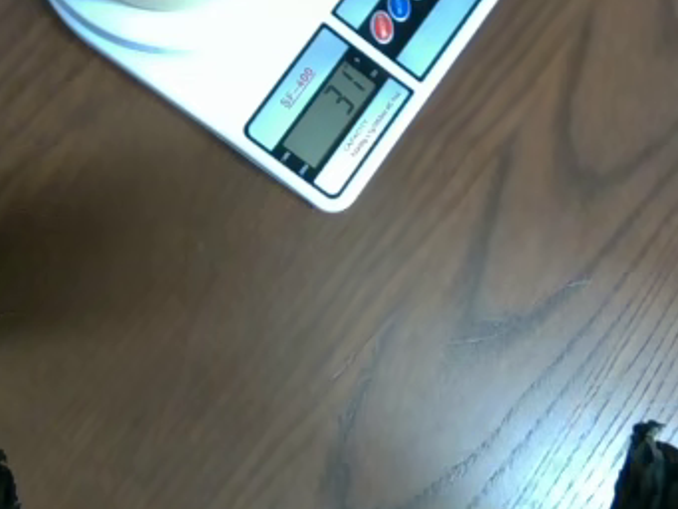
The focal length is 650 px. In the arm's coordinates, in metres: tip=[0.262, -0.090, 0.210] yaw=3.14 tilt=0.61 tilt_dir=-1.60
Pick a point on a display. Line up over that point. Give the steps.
Display: pixel (333, 112)
Going straight down, the gripper lands at: (306, 388)
Gap right in the picture ~ 0.011 m
Gap up in the picture ~ 0.131 m
Picture right, in the arm's axes = (cos(yaw), sin(yaw)) = (cos(3.14), sin(3.14)) = (-1.000, 0.002)
Picture up, in the arm's axes = (-sin(yaw), cos(yaw)) = (-0.002, -1.000)
Move = gap right * picture right + gap up * picture up = 0.011 * (-1.000, 0.002) + 0.131 * (-0.002, -1.000) = (-0.011, -0.131) m
New position = tip + move = (0.262, -0.090) + (-0.011, -0.131) = (0.251, -0.221) m
Distance to move = sqrt((-0.011)**2 + (-0.131)**2) = 0.131 m
Lined up before the move (within 0.02 m)? 0.131 >= 0.02, so no
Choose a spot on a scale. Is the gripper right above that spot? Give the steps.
Scale: pixel (301, 62)
Going straight down, the gripper lands at: (306, 388)
Gap right in the picture ~ -0.004 m
Gap up in the picture ~ 0.154 m
Picture right, in the arm's axes = (cos(yaw), sin(yaw)) = (cos(3.14), sin(3.14)) = (-1.000, 0.002)
Picture up, in the arm's axes = (-sin(yaw), cos(yaw)) = (-0.002, -1.000)
Move = gap right * picture right + gap up * picture up = -0.004 * (-1.000, 0.002) + 0.154 * (-0.002, -1.000) = (0.004, -0.154) m
New position = tip + move = (0.262, -0.090) + (0.004, -0.154) = (0.266, -0.244) m
Distance to move = sqrt(0.004**2 + (-0.154)**2) = 0.154 m
Lined up (within 0.02 m)? 0.154 >= 0.02, so no
